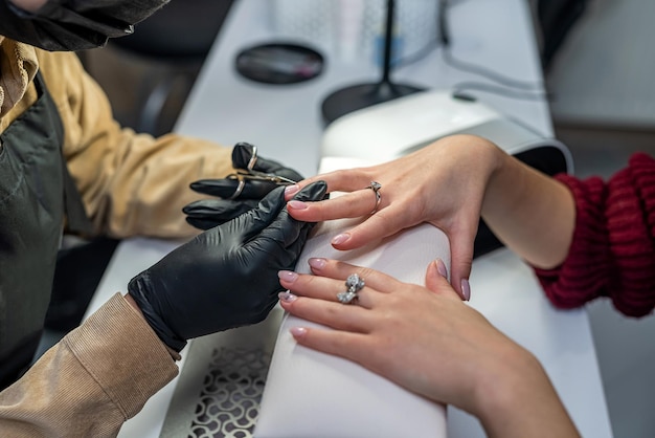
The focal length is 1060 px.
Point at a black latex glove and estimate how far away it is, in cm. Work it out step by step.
Location: (224, 271)
Edge pixels: (151, 324), (324, 192)
Span in the image = sqrt((324 - 151)^2 + (324 - 192)^2) = 218 px
True span ≈ 16.3 cm
Depth = focal length * true span / span in the image = 1060 * 16.3 / 218 = 79.3 cm
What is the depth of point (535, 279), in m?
0.963
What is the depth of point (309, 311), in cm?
76.0
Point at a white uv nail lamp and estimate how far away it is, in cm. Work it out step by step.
Location: (430, 127)
Edge pixels: (328, 127), (568, 150)
Span in the image = sqrt((568 - 328)^2 + (150 - 127)^2) = 241 px
True span ≈ 22.9 cm
Depth = focal length * true span / span in the image = 1060 * 22.9 / 241 = 100.7 cm
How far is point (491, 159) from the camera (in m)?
0.901
